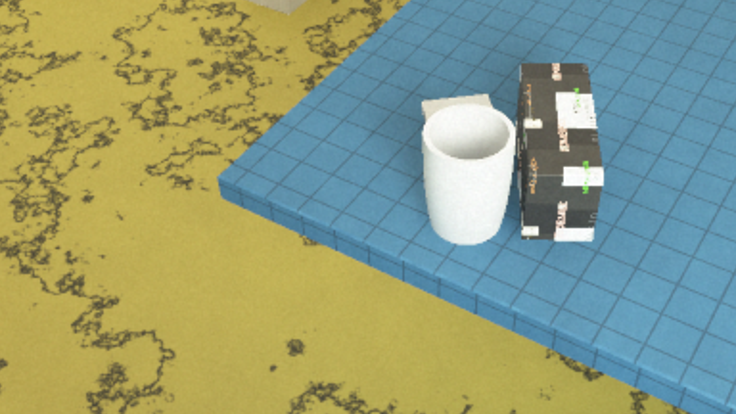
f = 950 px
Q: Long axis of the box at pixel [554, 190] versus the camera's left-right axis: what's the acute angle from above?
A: 86 deg
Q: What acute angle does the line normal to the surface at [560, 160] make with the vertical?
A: 0 deg
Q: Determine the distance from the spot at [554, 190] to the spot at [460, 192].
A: 7 cm
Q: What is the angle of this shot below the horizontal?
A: 45 deg
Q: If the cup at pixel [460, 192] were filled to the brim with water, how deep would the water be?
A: 9 cm
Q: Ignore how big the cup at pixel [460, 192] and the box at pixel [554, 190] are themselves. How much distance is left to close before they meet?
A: 1 cm
